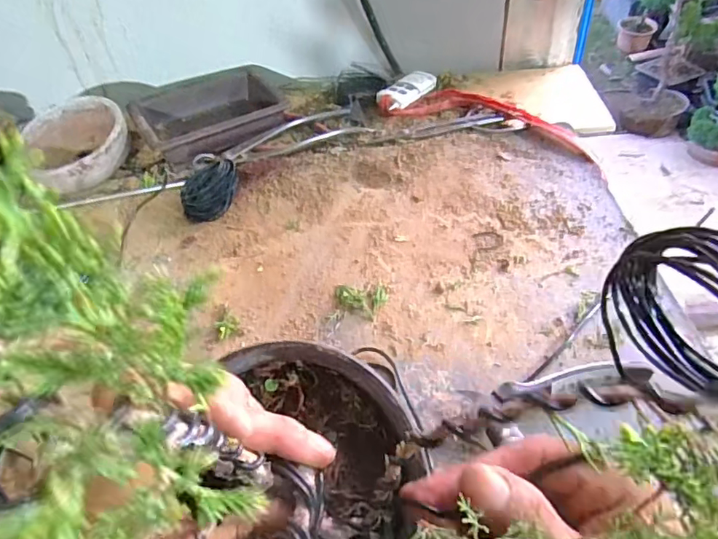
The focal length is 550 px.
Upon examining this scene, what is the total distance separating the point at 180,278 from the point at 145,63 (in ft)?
1.21

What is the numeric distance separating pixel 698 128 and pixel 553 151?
54.29 inches

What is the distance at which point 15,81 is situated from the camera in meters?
0.74

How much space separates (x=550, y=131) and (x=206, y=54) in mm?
458

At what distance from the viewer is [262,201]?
0.60 m

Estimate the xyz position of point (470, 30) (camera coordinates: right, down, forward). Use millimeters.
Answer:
(146, -313, 716)

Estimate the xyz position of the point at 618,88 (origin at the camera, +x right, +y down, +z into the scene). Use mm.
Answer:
(960, -669, 2019)

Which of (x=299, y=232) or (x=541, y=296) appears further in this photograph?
(x=299, y=232)

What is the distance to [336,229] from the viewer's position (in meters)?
0.56

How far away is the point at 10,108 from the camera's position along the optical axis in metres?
0.76

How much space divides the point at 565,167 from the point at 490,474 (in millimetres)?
444

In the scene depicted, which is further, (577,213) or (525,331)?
(577,213)

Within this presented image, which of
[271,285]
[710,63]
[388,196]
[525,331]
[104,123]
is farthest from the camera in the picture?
[710,63]

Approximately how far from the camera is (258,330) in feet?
1.57

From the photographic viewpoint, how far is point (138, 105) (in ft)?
2.17

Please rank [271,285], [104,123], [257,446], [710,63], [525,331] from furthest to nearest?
1. [710,63]
2. [104,123]
3. [271,285]
4. [525,331]
5. [257,446]

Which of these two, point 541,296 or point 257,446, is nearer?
point 257,446

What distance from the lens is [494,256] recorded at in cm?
50.8

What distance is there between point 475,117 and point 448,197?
146 mm

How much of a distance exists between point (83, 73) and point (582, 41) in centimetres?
66.5

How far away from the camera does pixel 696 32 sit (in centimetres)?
186.3

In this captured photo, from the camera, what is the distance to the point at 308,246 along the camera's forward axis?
544 millimetres

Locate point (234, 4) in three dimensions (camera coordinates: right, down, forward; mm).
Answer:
(-159, -338, 697)
